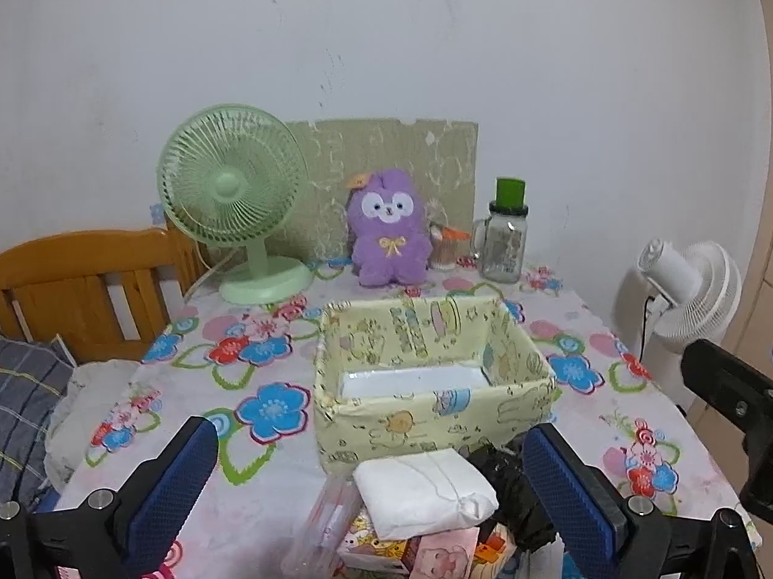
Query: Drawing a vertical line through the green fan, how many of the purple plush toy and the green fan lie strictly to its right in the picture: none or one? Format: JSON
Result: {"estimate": "one"}
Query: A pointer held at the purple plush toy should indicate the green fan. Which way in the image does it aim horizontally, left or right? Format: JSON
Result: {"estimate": "left"}
